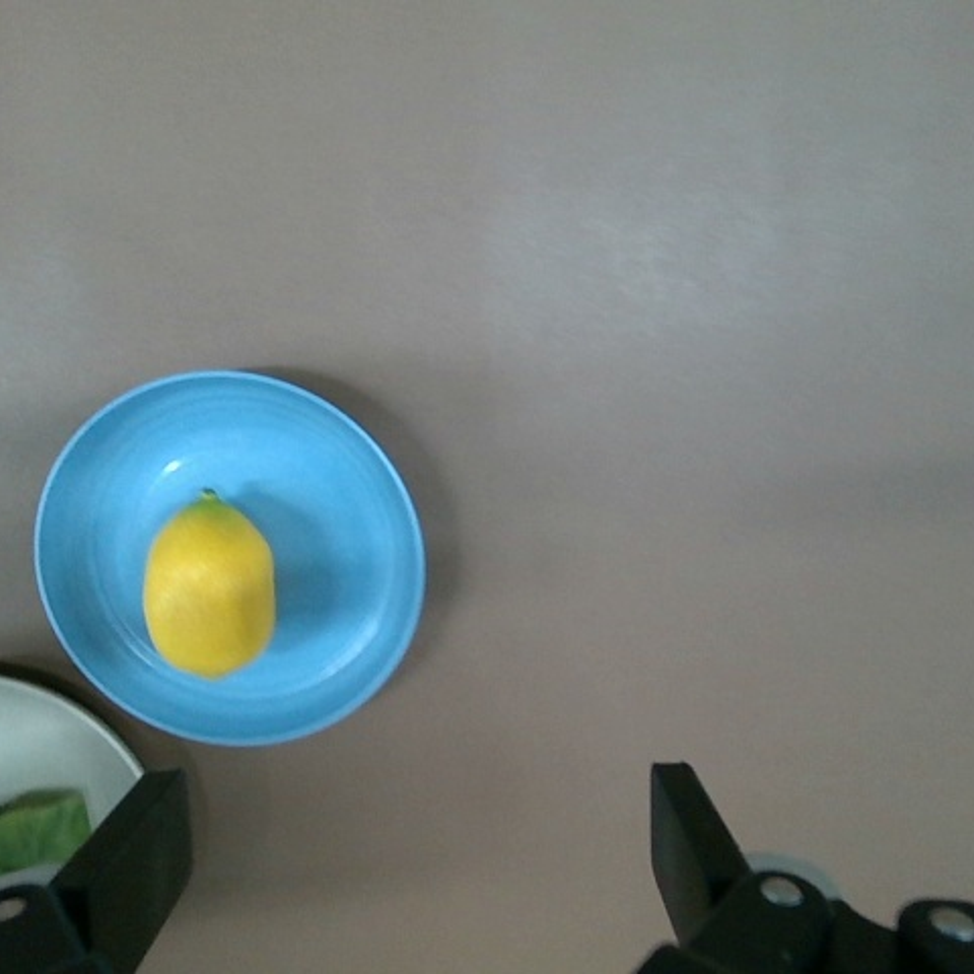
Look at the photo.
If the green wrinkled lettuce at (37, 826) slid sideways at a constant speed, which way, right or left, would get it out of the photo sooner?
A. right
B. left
B. left
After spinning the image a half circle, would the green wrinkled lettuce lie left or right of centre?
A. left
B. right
B. right
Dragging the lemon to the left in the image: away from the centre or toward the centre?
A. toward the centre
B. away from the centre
B. away from the centre
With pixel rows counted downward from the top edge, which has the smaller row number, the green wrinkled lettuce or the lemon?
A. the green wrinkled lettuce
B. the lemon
B. the lemon
